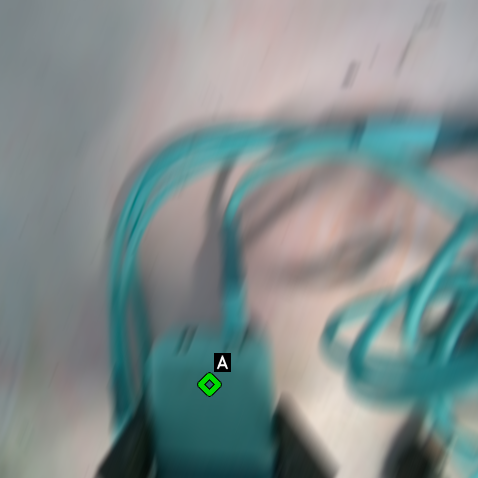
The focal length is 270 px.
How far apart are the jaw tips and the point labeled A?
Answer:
0.9 in.
